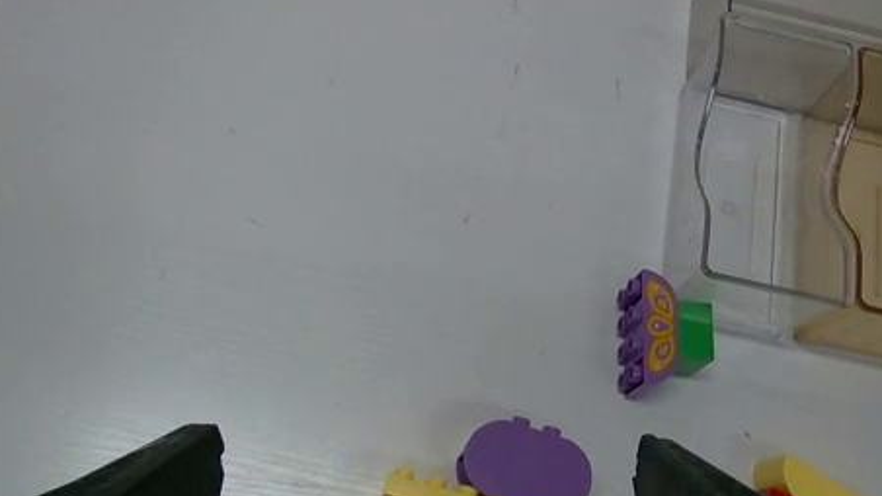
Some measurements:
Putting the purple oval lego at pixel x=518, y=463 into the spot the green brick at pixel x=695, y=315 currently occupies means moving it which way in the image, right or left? right
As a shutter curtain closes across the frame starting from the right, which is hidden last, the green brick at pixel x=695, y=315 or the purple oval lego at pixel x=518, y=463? the purple oval lego
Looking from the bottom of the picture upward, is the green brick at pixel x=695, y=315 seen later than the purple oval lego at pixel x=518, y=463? yes
